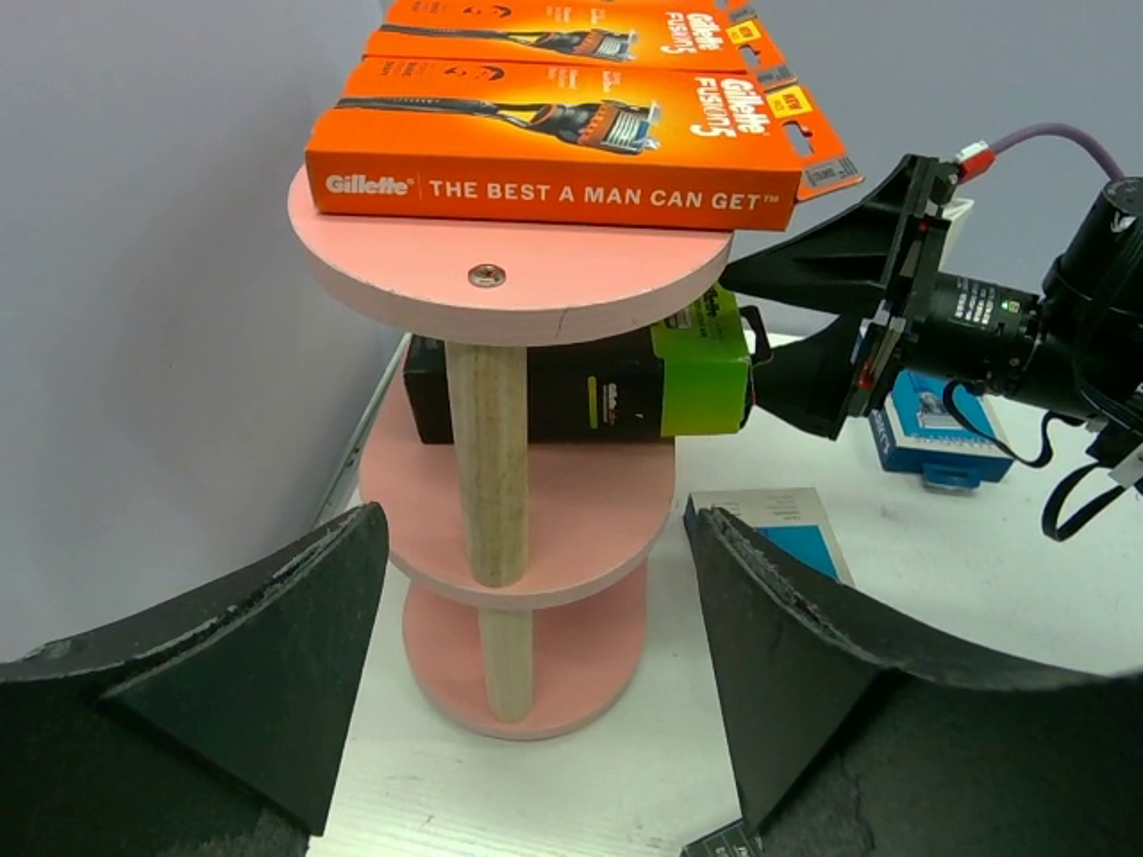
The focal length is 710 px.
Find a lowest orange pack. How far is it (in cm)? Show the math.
Location: (425, 138)
Endpoints: (314, 134), (844, 155)
Size in pixels = sqrt((844 - 314)^2 + (155 - 134)^2) = 530 px
Physical size ≈ 19.4 cm
Depth = focal length * physical size / size in pixels = 710 * 19.4 / 530 = 26.0 cm
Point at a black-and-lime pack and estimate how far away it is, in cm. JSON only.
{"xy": [668, 379], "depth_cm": 37.0}
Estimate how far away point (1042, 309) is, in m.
0.348
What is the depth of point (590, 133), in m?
0.258
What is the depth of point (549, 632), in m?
0.507
